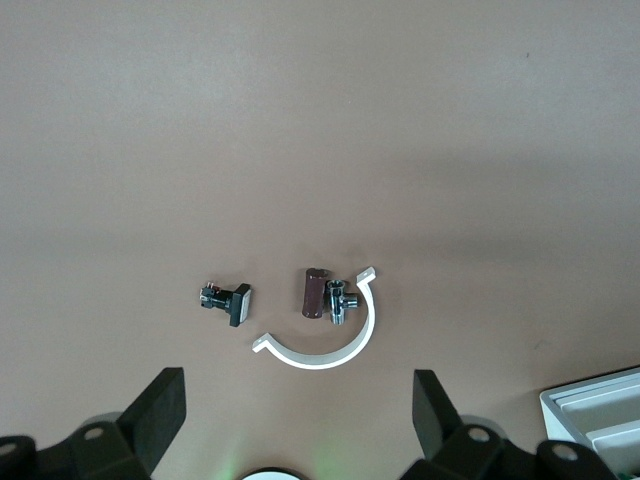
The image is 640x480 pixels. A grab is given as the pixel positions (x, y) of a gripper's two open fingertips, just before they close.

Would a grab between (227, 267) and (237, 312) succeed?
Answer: No

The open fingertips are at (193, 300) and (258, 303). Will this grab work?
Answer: Yes

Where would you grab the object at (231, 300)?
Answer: [[227, 276], [238, 328]]

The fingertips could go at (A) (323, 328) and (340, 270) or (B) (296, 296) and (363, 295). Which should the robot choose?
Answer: A

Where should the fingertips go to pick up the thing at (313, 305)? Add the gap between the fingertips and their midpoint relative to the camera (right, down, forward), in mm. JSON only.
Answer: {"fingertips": [[317, 322], [336, 269]], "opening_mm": 82, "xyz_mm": [5, 70, 521]}

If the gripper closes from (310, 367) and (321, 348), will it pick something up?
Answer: Yes

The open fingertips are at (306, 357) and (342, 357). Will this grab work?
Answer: No

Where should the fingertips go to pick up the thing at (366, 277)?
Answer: [[344, 327], [370, 351]]

